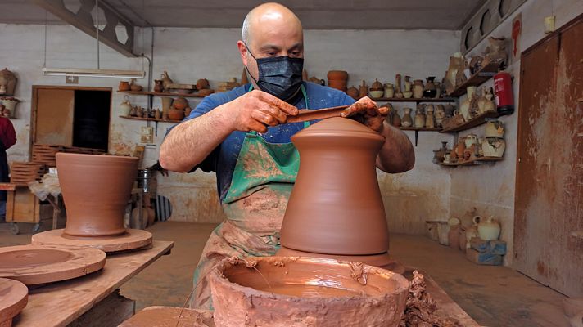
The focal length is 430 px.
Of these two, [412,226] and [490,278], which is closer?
[490,278]

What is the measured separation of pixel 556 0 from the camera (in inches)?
176

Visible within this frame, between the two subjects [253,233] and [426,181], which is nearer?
[253,233]

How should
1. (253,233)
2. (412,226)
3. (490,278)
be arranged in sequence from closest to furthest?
(253,233) < (490,278) < (412,226)

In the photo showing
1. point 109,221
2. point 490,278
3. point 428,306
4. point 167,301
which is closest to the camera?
point 428,306

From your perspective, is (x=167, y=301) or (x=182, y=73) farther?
(x=182, y=73)

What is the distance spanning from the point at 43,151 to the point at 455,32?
7.38 metres

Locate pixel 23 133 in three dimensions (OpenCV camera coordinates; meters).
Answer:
(-5.29, -0.59, 8.39)

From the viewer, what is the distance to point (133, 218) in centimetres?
713

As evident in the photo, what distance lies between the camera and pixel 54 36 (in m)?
8.44

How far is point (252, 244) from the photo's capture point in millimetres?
1933

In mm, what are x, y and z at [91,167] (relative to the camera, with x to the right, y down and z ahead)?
(-1077, 24, 2289)

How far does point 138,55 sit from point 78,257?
732 centimetres

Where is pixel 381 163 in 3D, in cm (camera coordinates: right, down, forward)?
(43, 0, 203)

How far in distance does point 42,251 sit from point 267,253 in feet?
3.21

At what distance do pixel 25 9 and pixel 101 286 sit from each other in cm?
799

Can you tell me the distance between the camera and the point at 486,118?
5789 millimetres

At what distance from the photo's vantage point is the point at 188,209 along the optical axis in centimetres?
830

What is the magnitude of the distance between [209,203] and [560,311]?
608cm

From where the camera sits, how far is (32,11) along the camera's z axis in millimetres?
7840

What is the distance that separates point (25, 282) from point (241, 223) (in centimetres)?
86

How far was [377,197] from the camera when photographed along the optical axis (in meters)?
1.35

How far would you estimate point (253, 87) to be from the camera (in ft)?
7.25
